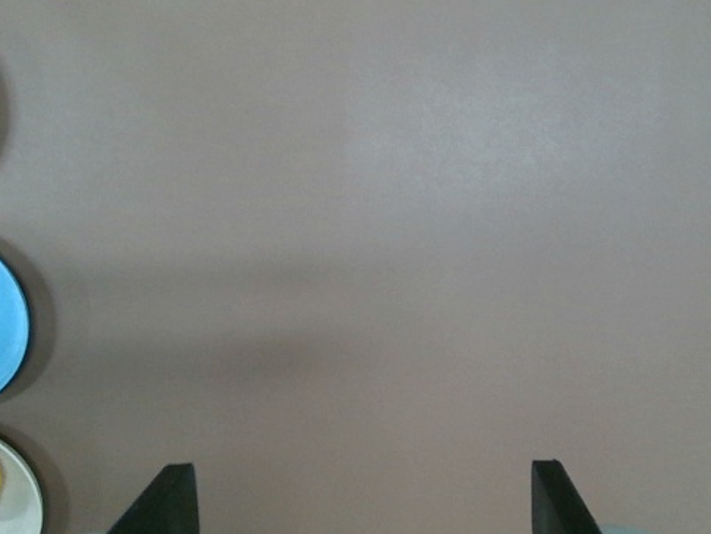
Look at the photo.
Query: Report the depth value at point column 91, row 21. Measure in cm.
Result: ~60 cm
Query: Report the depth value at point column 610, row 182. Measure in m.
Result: ~0.59 m
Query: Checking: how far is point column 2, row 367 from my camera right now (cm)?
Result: ~63 cm
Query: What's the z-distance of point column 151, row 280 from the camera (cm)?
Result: ~63 cm
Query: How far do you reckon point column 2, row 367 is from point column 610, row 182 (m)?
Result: ~0.68 m
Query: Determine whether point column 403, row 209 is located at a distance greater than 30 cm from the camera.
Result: Yes
